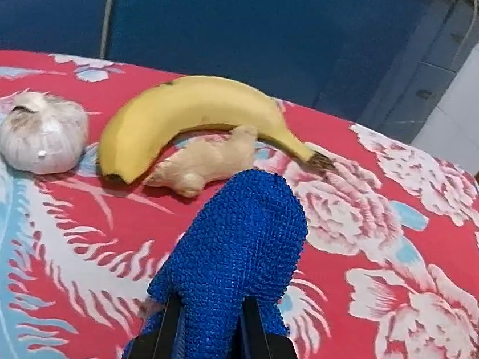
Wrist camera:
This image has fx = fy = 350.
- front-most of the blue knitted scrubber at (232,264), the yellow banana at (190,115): The blue knitted scrubber.
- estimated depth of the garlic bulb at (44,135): 7 in.
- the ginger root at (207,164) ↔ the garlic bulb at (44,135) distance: 4 in.
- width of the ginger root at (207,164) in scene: 1 in.
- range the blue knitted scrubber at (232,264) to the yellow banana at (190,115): 5 in.
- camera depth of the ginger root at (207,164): 8 in.
